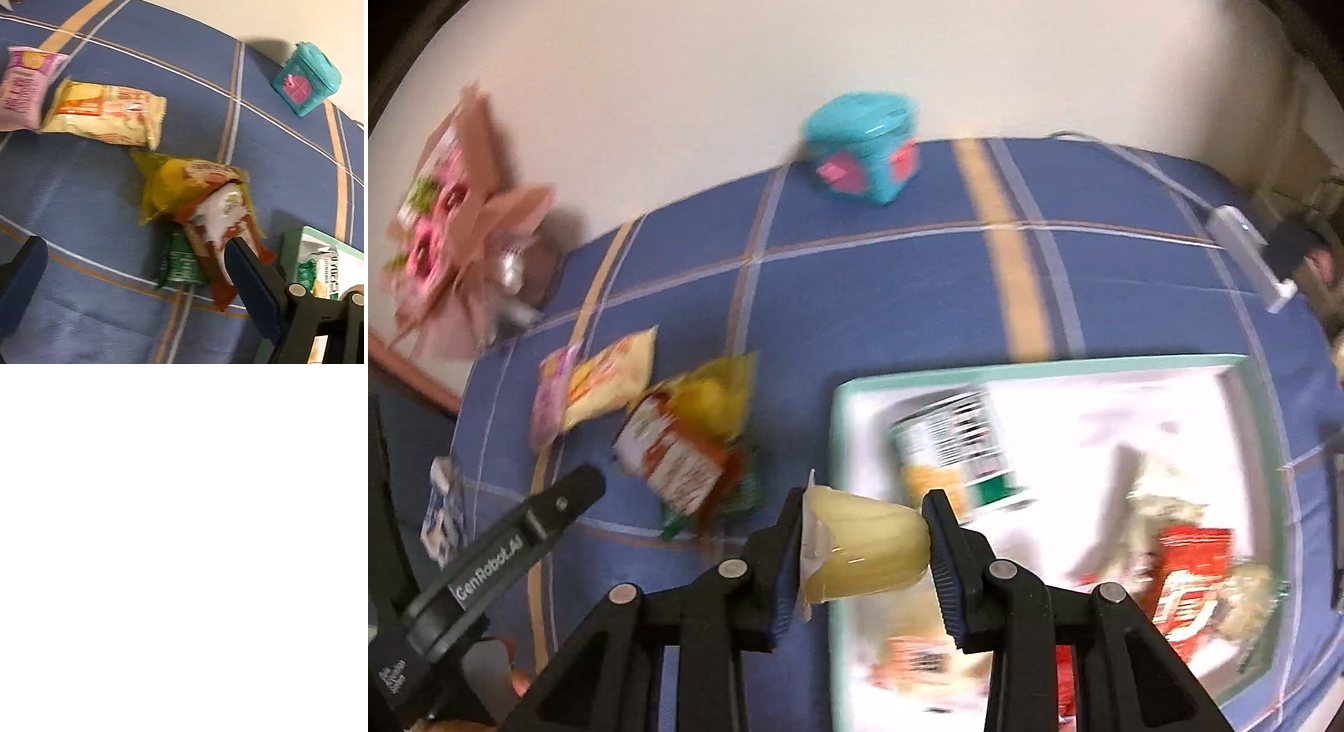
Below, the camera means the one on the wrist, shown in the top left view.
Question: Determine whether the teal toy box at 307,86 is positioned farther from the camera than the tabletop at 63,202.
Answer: yes

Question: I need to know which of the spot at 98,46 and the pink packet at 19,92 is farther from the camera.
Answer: the spot at 98,46

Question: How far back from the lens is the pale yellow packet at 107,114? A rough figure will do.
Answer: 18 centimeters

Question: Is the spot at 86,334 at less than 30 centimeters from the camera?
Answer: yes

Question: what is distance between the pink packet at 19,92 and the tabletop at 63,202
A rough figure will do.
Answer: 10 centimeters

